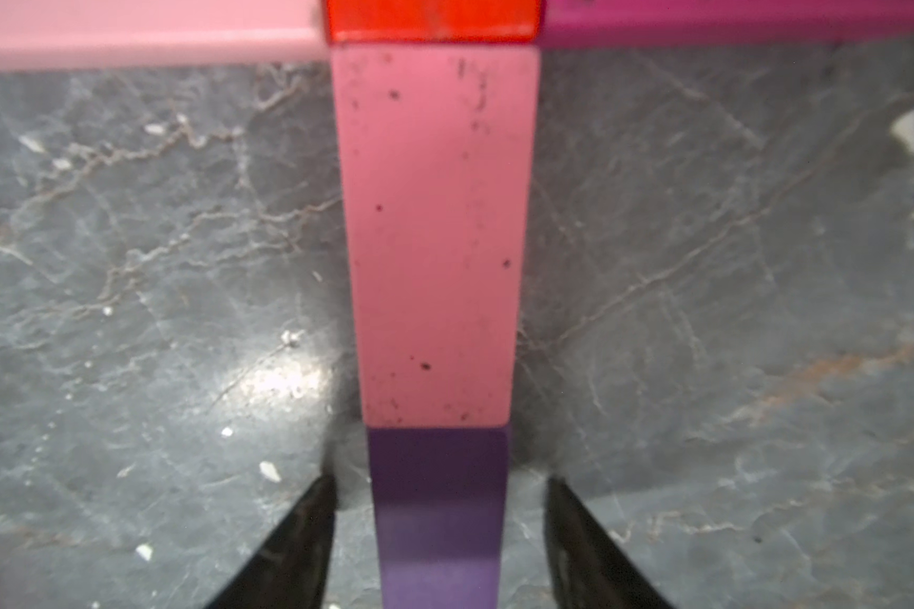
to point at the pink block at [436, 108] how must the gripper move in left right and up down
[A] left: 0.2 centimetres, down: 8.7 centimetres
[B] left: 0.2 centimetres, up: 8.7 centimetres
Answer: [B]
